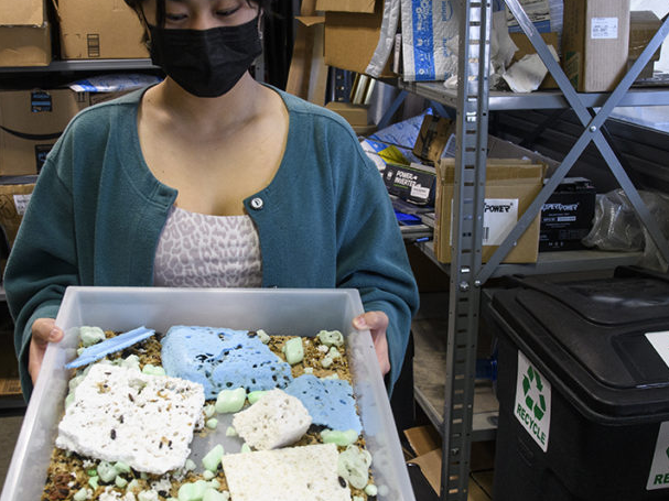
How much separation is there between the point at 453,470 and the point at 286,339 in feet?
3.68

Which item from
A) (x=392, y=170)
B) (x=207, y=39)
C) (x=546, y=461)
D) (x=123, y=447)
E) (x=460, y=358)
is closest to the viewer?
(x=123, y=447)

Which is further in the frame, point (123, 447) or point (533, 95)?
point (533, 95)

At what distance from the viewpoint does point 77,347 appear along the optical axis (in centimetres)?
112

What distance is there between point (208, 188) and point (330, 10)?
4.60 feet

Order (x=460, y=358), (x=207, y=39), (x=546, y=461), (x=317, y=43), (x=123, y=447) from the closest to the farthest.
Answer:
(x=123, y=447) → (x=207, y=39) → (x=546, y=461) → (x=460, y=358) → (x=317, y=43)

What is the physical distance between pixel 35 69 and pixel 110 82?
0.27 meters

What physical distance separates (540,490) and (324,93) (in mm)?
1705

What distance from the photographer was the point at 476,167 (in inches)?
73.5

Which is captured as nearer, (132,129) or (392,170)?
(132,129)

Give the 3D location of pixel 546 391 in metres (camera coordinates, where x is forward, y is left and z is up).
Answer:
(1.71, -0.43, -0.29)

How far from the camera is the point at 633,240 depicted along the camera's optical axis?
2.12m

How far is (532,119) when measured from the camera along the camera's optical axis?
2787 millimetres

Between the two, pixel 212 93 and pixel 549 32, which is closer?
pixel 212 93

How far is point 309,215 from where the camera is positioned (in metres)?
1.21

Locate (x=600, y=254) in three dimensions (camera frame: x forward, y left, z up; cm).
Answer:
(209, -66, -1)

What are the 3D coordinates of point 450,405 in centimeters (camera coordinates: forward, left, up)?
(207, -29, -39)

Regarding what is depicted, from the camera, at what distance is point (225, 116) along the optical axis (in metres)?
1.26

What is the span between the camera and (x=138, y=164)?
1187 millimetres

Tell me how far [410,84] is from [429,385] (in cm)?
86

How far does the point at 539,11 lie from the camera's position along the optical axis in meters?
2.03

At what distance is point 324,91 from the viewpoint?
9.85 ft

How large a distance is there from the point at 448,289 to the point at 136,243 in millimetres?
1939
